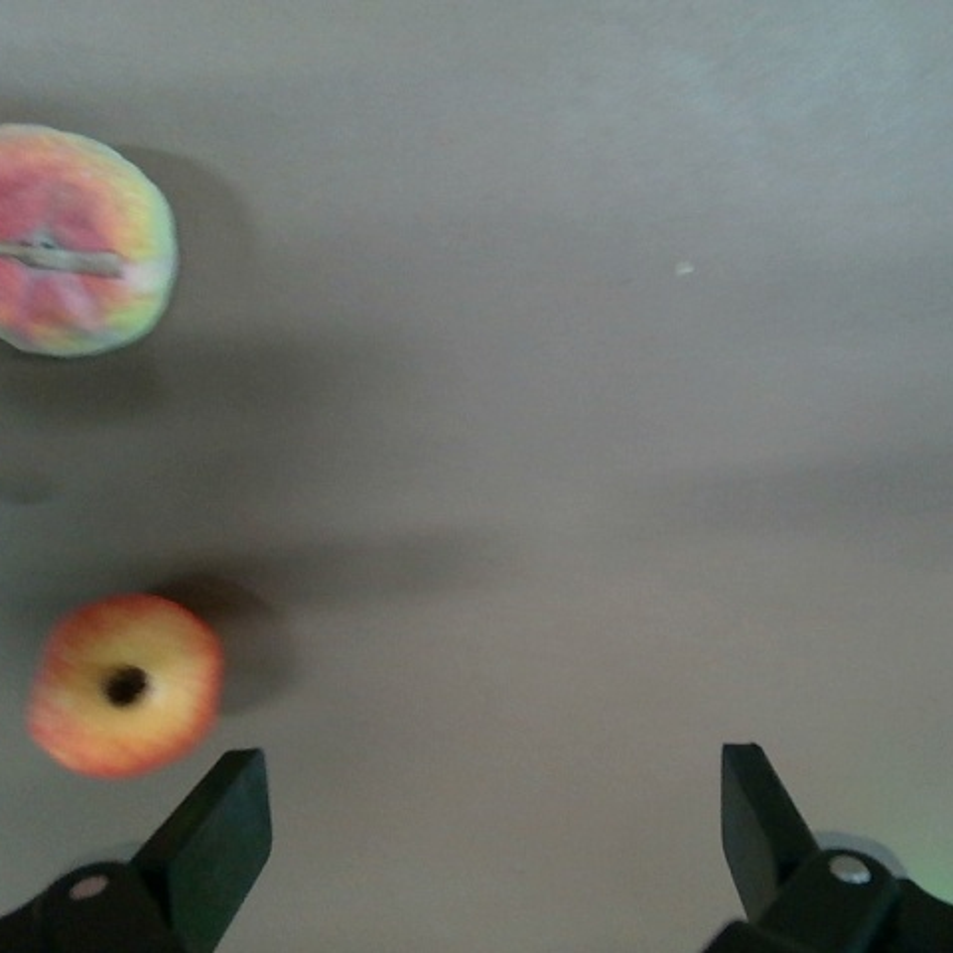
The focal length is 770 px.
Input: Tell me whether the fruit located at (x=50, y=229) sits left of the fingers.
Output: Yes.
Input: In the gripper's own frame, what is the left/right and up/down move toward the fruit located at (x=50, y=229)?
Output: Left: 15.2 centimetres; up: 13.2 centimetres.
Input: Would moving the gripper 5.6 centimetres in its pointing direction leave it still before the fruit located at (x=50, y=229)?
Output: Yes.
